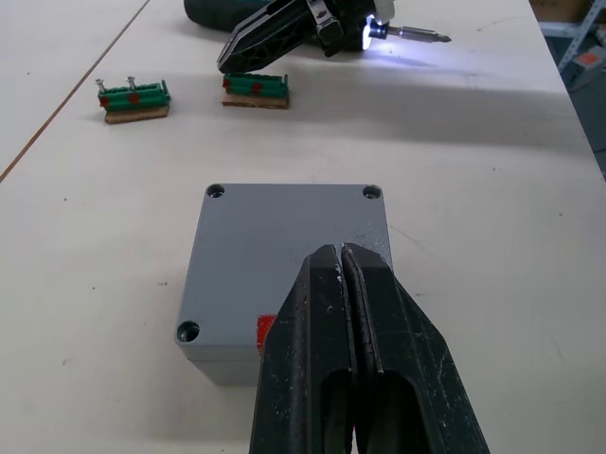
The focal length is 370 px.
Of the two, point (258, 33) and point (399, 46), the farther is point (399, 46).
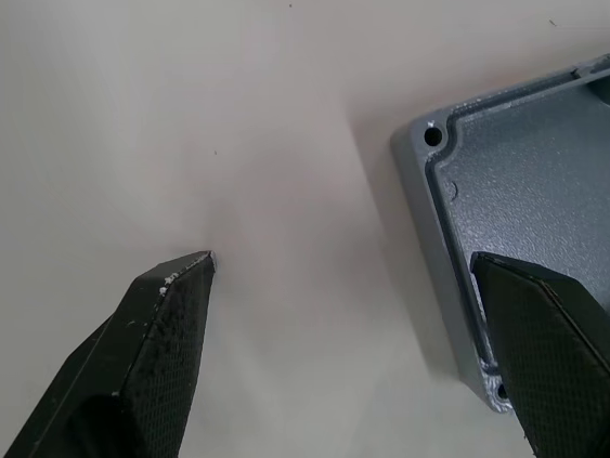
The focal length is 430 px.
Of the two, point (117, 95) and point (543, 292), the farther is point (117, 95).
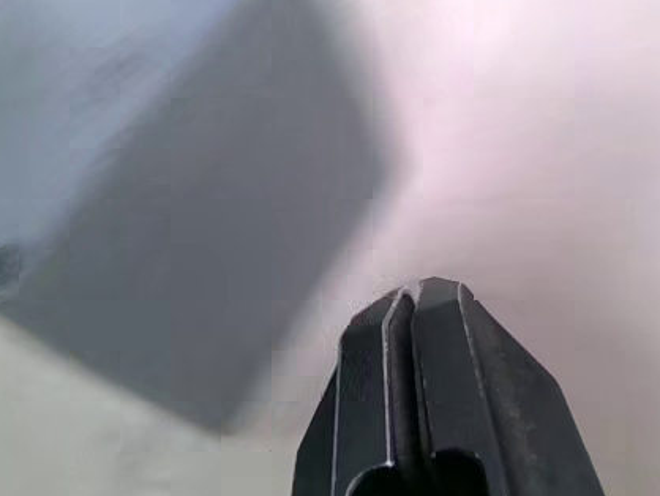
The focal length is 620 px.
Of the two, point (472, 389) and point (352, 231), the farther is point (352, 231).
